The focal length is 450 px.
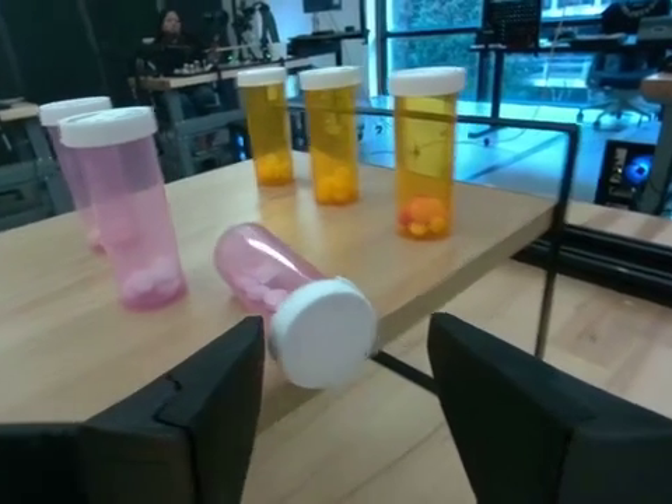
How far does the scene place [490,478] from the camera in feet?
0.26

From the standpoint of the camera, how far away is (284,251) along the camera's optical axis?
0.449ft

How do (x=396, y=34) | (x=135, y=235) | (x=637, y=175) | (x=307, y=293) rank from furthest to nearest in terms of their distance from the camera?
(x=396, y=34) → (x=637, y=175) → (x=135, y=235) → (x=307, y=293)

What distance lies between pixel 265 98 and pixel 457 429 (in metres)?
0.20

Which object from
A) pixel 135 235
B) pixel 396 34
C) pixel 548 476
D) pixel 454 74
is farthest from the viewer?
pixel 396 34

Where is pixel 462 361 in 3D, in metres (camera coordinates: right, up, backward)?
(0.024, -0.021, -0.089)

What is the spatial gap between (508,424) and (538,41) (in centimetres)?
405.6

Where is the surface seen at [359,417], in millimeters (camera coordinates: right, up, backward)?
(14, -107, -292)

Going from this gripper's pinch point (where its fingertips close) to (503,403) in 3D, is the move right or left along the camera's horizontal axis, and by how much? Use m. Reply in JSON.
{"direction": "right", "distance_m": 0.025}

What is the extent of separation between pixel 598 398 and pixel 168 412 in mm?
61

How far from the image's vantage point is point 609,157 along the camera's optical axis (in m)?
2.15

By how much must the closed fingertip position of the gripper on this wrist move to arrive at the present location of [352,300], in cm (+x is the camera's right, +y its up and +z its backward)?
(0.1, 0.9, 0.2)

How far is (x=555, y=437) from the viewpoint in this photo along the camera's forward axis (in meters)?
0.06

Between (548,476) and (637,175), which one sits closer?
(548,476)

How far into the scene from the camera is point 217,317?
5.55 inches

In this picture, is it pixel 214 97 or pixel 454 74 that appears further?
pixel 214 97

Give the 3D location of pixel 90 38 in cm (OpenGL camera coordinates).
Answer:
(-183.4, 159.4, -325.1)

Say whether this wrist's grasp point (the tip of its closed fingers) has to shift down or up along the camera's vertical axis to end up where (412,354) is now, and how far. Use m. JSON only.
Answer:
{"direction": "down", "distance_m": 0.057}

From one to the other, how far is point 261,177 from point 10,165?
9.479ft

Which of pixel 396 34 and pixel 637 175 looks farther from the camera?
pixel 396 34

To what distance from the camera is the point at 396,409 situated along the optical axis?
297 millimetres

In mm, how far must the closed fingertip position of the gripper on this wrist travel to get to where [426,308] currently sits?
49

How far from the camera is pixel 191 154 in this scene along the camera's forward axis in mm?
3276

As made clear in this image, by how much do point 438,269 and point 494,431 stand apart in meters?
0.09

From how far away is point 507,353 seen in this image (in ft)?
0.28

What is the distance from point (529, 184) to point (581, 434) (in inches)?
116.72

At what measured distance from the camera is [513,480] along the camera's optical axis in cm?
7.3
